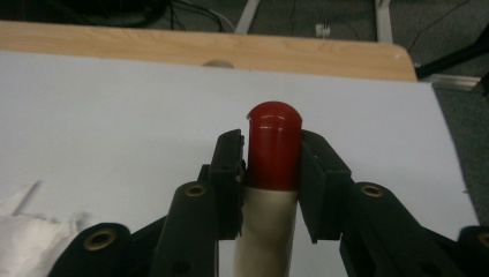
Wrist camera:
- What's the biggest dimension of the red cap in centimetres? Number only.
= 3.0
- Hey, how wide's the red cap in centimetres? Number only.
= 1.8
- Could you check which is nearer to the camera, the paper or the brush handle?
= brush handle
- If I drew a straight line from the brush handle near (271, 202) to the paper near (29, 237), how long would it be in centimetres? Number only.
= 22.5
